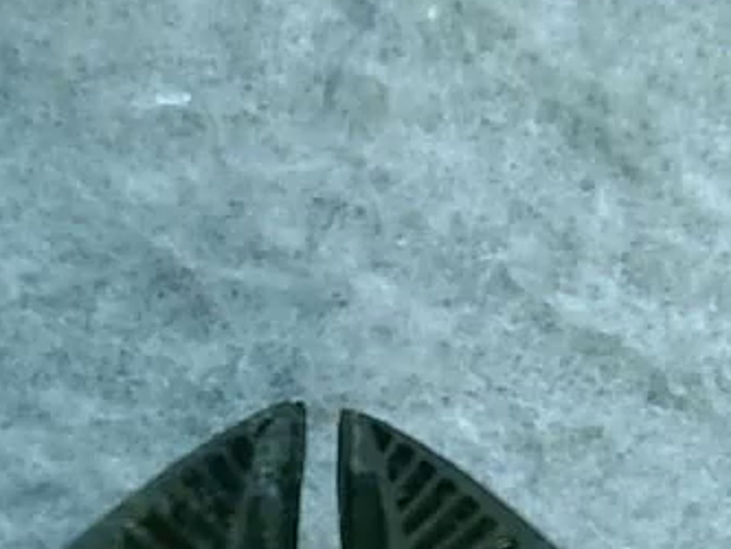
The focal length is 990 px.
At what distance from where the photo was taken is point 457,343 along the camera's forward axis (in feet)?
0.44

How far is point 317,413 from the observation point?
132 millimetres

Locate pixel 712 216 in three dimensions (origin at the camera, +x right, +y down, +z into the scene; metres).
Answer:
(0.049, -0.008, 0.138)

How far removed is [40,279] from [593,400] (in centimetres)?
7.6

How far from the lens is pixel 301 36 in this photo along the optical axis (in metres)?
0.14

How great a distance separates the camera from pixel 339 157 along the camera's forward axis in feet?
0.45

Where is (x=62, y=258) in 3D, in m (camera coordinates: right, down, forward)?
(-0.040, -0.002, 0.132)

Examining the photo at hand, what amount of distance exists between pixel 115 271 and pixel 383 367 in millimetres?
38

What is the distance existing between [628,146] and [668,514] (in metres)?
0.05

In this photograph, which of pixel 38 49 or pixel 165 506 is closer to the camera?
pixel 165 506

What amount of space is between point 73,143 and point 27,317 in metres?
0.02

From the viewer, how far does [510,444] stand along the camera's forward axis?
0.13 metres

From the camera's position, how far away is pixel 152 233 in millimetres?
133

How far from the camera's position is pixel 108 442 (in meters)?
0.13

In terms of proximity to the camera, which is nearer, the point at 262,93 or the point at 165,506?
the point at 165,506

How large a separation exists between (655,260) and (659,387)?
0.02 meters

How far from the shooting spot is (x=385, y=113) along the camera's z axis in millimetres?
136

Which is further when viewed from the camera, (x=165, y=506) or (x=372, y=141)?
(x=372, y=141)

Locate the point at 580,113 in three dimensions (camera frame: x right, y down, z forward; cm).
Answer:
(3.0, -2.3, 13.8)

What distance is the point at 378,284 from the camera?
13.4 cm

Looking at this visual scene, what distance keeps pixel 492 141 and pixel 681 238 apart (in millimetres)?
30
